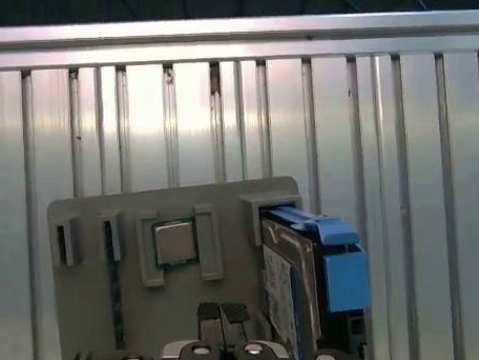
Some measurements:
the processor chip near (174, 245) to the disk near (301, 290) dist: 13.7 cm
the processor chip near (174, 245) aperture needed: 3.0 cm
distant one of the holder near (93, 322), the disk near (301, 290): the holder
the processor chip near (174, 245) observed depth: 33.4 cm
